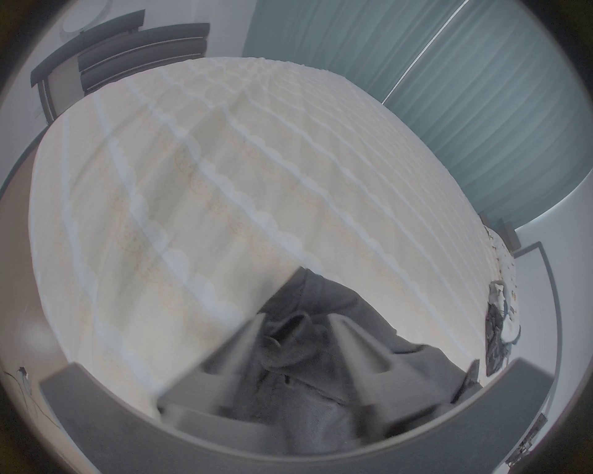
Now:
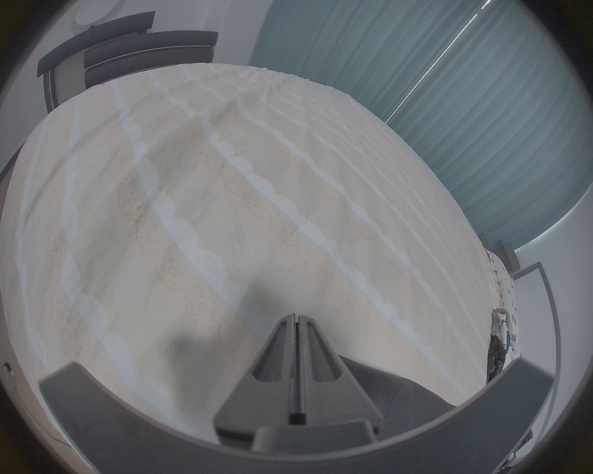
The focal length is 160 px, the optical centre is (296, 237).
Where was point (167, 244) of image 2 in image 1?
[213, 190]
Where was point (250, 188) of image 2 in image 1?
[264, 156]
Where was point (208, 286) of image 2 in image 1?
[243, 214]
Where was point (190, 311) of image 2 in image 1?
[231, 229]
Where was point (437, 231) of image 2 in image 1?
[425, 197]
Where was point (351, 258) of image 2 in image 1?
[340, 204]
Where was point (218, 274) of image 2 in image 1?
[249, 207]
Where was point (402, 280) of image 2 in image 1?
[386, 226]
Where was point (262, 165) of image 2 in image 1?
[272, 141]
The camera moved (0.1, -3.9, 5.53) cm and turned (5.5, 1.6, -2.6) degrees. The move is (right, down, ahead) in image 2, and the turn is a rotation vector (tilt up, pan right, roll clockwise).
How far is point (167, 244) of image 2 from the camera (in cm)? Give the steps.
Match in image 1: (213, 190)
Lens distortion: too large to triangulate
Depth ≈ 8.6 cm
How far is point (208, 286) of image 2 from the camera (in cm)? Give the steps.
Match in image 1: (243, 214)
Lens distortion: too large to triangulate
Depth ≈ 8.7 cm
